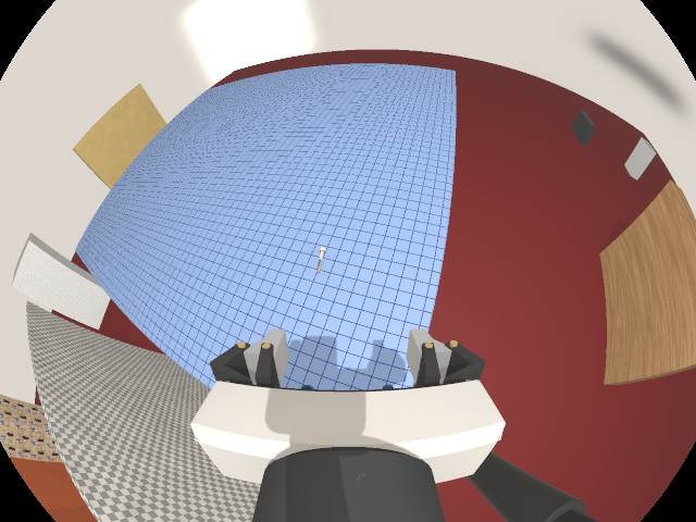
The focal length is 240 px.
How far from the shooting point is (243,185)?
429 millimetres

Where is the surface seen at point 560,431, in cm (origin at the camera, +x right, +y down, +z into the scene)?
(106.0, 84.8, 66.3)

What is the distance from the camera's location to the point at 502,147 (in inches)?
61.04

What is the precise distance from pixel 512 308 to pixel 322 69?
4.463 ft

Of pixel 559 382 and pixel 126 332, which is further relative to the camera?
pixel 126 332

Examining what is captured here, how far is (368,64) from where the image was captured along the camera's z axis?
669mm

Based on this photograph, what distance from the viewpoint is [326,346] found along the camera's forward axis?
0.888 ft

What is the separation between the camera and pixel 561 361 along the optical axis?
32.71 inches

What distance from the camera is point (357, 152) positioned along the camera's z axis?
0.419 meters

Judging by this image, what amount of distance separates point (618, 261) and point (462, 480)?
148.6cm

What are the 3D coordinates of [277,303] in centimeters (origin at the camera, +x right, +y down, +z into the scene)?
(-9.1, 5.6, 30.4)

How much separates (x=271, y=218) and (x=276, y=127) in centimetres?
29.7

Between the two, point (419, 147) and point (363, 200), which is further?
point (419, 147)

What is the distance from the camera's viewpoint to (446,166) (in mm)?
373

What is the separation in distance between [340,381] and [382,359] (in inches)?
2.06

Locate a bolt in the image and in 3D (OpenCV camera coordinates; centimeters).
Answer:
(321, 258), at (-3.5, -0.4, 31.8)

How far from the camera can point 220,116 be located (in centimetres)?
64.4

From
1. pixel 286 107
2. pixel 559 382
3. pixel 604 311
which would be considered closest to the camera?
pixel 286 107
